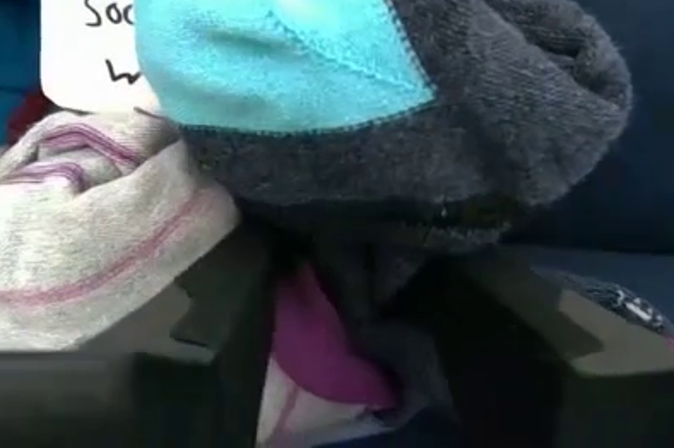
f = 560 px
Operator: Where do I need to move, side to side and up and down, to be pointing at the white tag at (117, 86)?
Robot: 1.7 in left; 1.2 in up.
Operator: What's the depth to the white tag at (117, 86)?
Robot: Roughly 4.0 in.
